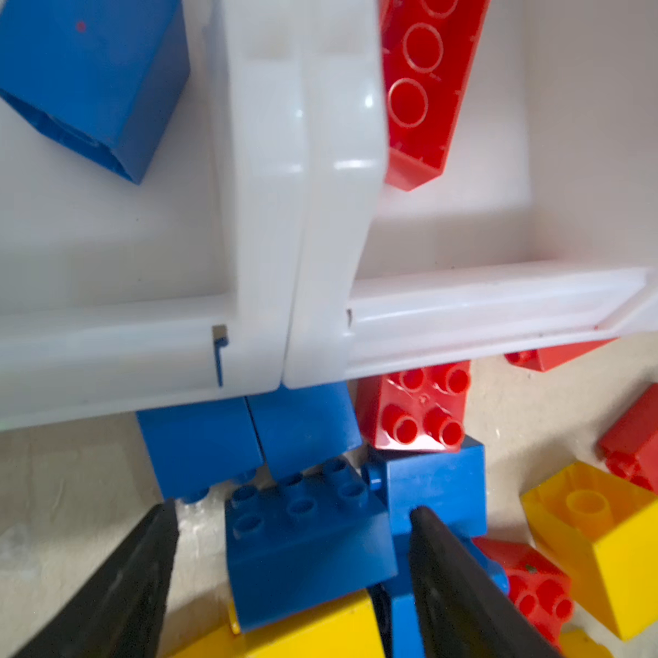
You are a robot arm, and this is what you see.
### What does the arm have to do, in the gripper's frame, to bring its fingertips to the blue lego @ 305,546, in cm?
right by 0.3, then down by 1.1, then forward by 0.4

